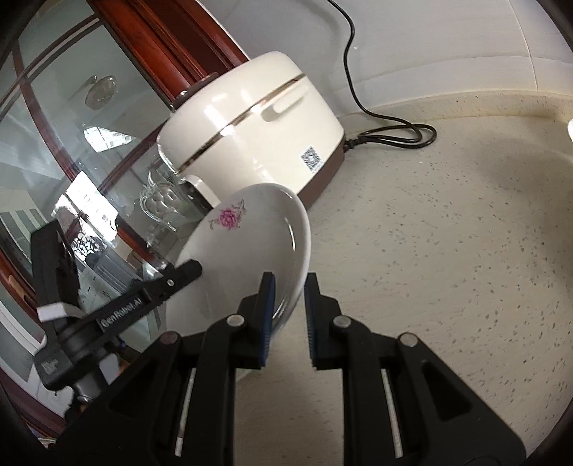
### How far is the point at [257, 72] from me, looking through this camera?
Approx. 9.8 in.

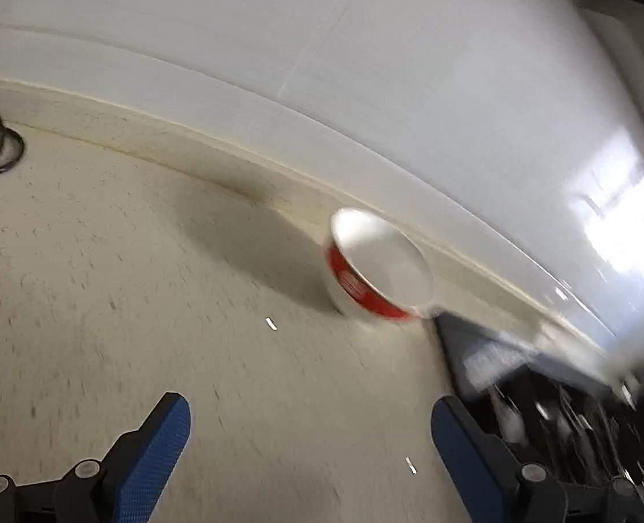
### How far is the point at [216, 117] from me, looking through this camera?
Approx. 11.3 in.

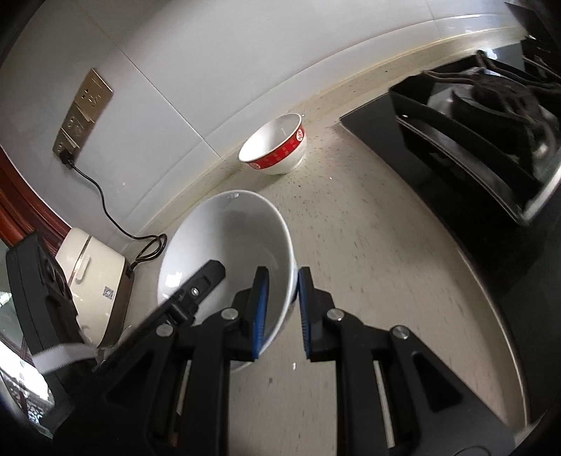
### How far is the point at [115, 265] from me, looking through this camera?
Approx. 15.9 in.

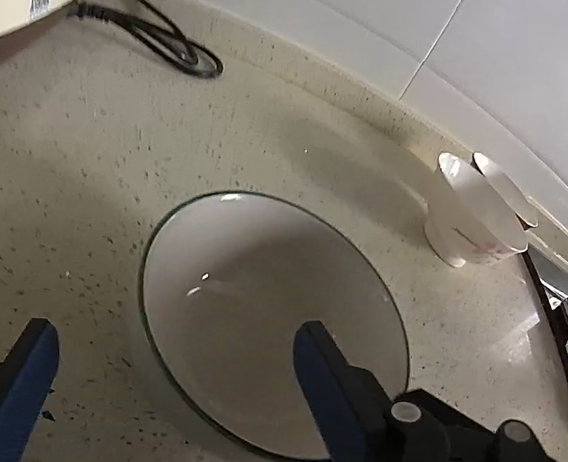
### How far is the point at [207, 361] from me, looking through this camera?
Approx. 6.6 in.

